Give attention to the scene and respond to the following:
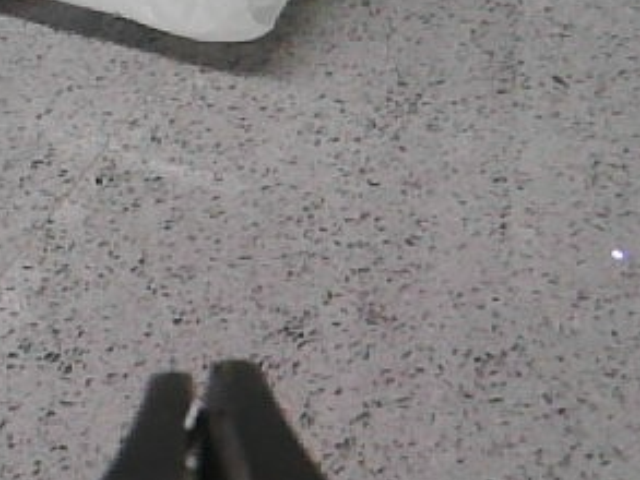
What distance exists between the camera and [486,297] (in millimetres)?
295

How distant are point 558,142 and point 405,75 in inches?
2.14

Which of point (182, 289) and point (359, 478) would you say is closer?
point (359, 478)

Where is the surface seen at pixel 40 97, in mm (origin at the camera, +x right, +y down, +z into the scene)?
(-93, -47, 348)

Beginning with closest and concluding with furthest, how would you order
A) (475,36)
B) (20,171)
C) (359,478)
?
(359,478) → (20,171) → (475,36)

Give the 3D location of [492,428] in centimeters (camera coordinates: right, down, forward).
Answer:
(4.1, 4.5, 26.8)

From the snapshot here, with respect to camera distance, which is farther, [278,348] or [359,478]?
[278,348]

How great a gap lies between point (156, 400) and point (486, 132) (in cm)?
24.8

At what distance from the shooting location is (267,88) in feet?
1.16

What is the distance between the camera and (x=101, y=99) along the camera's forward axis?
1.140 feet

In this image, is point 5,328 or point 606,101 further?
point 606,101

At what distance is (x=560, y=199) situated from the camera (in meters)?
0.32

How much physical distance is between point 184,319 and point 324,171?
68 millimetres

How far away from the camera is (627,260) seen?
0.999 feet

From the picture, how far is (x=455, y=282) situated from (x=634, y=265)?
0.05m

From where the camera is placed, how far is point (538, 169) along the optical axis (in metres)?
0.33

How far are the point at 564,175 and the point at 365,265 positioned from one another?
0.226 feet

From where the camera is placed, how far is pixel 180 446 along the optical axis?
0.10m

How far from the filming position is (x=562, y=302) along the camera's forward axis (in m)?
0.29

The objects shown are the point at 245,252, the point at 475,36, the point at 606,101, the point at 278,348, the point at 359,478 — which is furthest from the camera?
the point at 475,36

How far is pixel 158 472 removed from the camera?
3.58 inches

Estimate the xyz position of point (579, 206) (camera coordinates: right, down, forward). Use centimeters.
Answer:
(7.3, -1.0, 31.7)

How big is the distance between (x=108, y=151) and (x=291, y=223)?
0.07 meters
